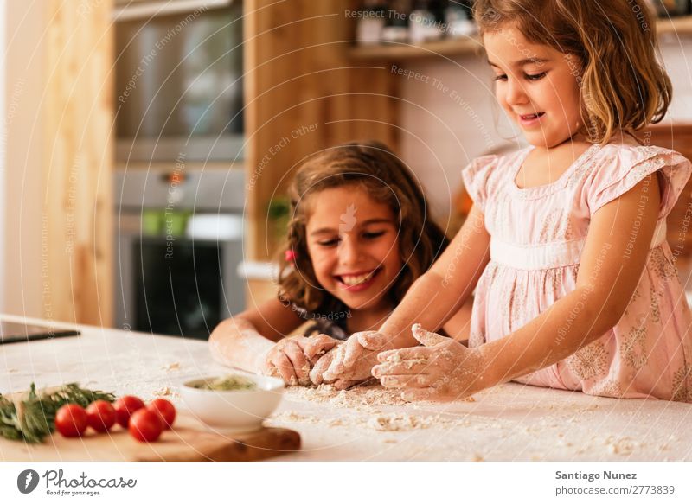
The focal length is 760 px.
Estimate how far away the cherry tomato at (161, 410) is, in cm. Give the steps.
Edges: (151, 400), (173, 424)
True size ≈ 2.6 cm
Size in pixels = √((173 − 151)² + (424 − 400)²) = 33 px
Distance = focal length × true size ÷ size in pixels = 760 × 2.6 ÷ 33 = 59.9 cm
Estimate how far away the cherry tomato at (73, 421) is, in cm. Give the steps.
Edges: (71, 403), (71, 438)
True size ≈ 2.8 cm
Size in pixels = 438 − 403 = 35 px
Distance = focal length × true size ÷ size in pixels = 760 × 2.8 ÷ 35 = 60.8 cm
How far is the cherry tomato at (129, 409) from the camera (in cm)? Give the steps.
Edges: (138, 397), (117, 423)
True size ≈ 2.7 cm
Size in pixels = √((138 − 117)² + (423 − 397)²) = 33 px
Distance = focal length × true size ÷ size in pixels = 760 × 2.7 ÷ 33 = 62.2 cm
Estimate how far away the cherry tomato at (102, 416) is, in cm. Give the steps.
Edges: (100, 400), (100, 433)
True size ≈ 2.7 cm
Size in pixels = 433 − 400 = 33 px
Distance = focal length × true size ÷ size in pixels = 760 × 2.7 ÷ 33 = 62.2 cm
